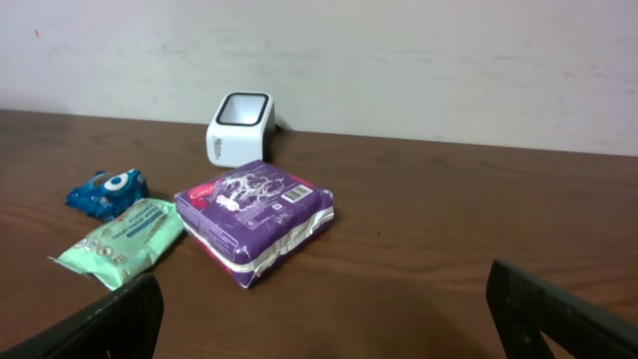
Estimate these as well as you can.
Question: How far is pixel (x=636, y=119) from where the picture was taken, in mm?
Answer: About 512 millimeters

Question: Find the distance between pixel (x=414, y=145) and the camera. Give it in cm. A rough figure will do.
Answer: About 57 centimeters

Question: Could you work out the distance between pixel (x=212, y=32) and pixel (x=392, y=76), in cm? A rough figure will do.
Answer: About 32 centimeters

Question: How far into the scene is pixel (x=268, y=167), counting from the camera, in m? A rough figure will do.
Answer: About 0.38 meters

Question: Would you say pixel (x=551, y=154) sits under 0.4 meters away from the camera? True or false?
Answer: False

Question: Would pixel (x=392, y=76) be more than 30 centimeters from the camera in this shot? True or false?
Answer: True

